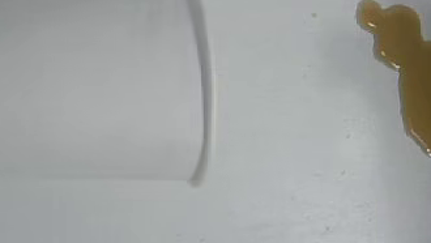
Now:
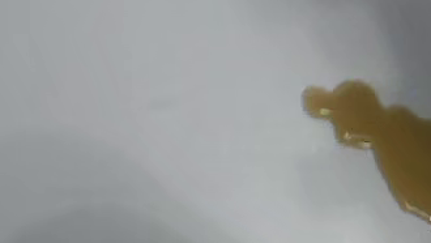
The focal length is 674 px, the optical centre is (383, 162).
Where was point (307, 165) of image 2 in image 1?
[341, 65]
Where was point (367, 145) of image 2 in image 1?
[397, 67]
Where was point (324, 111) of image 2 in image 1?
[371, 25]
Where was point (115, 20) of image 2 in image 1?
out of view
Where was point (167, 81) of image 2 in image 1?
out of view
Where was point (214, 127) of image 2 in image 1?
[276, 4]
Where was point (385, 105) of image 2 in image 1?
[424, 38]
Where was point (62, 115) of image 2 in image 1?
out of view
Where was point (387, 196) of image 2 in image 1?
[397, 116]
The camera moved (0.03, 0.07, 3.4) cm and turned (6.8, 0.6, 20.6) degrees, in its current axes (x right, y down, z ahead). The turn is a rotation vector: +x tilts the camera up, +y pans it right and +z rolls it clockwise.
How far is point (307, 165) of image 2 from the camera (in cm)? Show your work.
Match in image 1: (341, 65)
Lens distortion: small
Corrected for the turn = (341, 65) rotated by (-6.8, -0.6, -20.6) degrees = (317, 166)
Parallax in x = 317 - 307 = 10 px
Pixels from centre = 317 - 383 = -66 px
Depth = (focal length * move right - pixels from centre * move ahead) / parallax = (674 * 0.03 - (-66) * 3.4) / 10 = (20.22 - (-224.4)) / 10 = 244.62 / 10 = 24.5 cm
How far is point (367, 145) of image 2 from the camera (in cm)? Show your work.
Match in image 1: (397, 67)
Lens distortion: small
Corrected for the turn = (397, 67) rotated by (-6.8, -0.6, -20.6) degrees = (370, 148)
Parallax in x = 370 - 367 = 3 px, too small to triangulate
Depth ~ 26.6 cm
